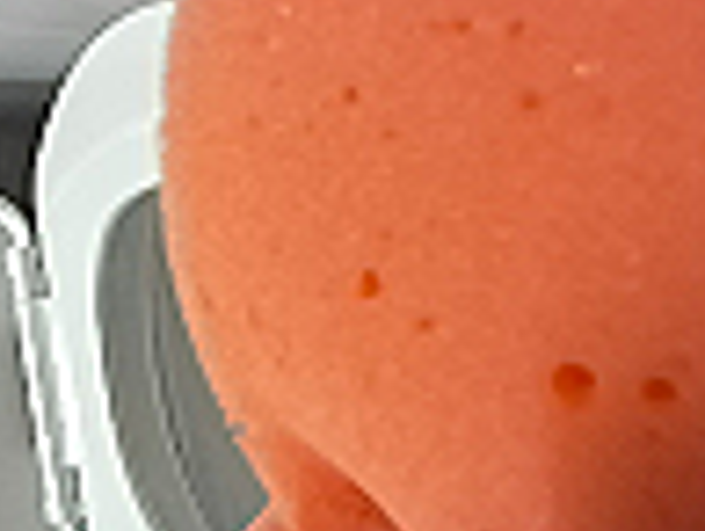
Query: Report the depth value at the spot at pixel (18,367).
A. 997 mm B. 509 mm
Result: B
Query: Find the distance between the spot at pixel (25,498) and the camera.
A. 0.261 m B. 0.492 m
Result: B
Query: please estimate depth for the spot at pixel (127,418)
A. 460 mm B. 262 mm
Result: A
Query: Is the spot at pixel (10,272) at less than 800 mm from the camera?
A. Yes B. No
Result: A
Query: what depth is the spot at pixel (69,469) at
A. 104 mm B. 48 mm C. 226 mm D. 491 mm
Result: D
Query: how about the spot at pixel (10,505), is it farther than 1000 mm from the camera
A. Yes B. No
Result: B
